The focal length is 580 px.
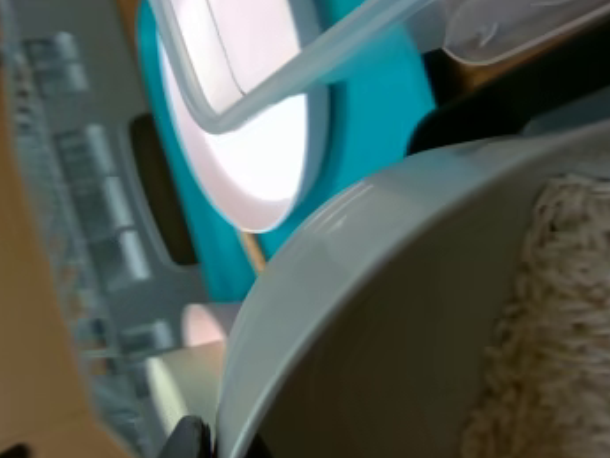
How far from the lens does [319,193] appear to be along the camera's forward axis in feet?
1.039

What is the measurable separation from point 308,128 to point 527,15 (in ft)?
0.382

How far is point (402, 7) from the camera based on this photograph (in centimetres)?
9.5

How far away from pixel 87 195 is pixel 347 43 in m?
0.442

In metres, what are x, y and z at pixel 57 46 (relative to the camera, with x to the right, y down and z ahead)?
(-0.233, -0.172, 0.514)

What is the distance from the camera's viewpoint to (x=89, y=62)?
522mm

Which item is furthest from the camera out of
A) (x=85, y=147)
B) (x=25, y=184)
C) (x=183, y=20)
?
(x=25, y=184)

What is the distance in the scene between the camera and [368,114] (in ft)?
0.869

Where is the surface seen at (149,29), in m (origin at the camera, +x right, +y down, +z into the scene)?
(-0.124, -0.159, 0.444)

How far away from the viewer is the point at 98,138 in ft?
1.681

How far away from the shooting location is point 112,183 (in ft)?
1.673

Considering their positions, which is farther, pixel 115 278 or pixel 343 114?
pixel 115 278

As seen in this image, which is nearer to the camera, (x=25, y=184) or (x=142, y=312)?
(x=142, y=312)

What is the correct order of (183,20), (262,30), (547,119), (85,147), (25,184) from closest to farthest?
(183,20), (547,119), (262,30), (85,147), (25,184)

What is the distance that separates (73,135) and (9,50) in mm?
191

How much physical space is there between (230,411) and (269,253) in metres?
0.314

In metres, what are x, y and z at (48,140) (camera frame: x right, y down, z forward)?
(-0.233, -0.081, 0.494)

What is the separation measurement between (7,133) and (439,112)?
2.984 feet

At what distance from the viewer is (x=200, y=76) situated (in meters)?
0.167

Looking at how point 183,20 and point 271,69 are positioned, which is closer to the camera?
point 183,20

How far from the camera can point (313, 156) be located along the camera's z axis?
0.293m

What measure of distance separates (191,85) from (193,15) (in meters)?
0.022

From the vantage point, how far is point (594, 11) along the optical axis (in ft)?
0.550
